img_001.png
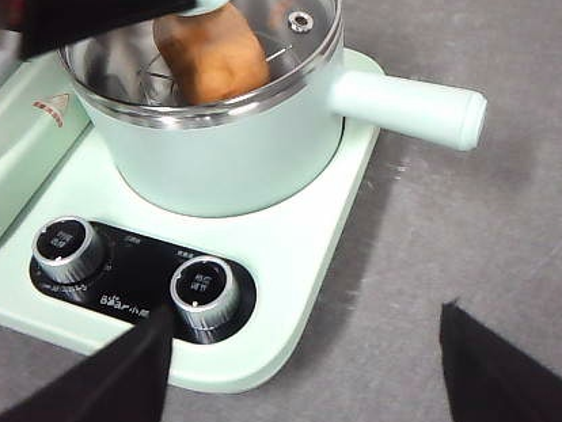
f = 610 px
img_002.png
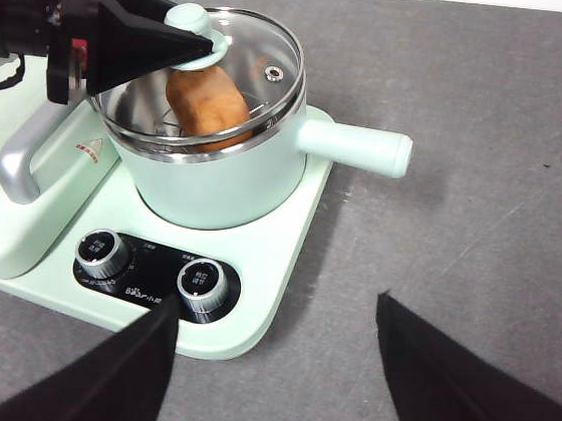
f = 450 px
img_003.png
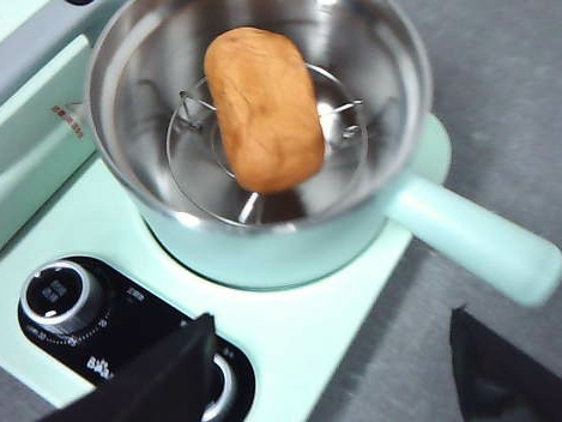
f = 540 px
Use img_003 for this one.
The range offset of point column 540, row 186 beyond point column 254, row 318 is 9 cm.
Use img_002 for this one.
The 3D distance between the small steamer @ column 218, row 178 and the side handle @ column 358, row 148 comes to 10 cm.
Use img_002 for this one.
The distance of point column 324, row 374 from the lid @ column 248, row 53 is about 26 cm.
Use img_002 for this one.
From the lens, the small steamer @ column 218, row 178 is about 32 cm away.
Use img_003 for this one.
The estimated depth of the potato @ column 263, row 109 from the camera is 25 cm.
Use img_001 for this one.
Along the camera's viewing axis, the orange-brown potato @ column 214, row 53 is 33 cm out.
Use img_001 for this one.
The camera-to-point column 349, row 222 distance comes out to 42 cm.
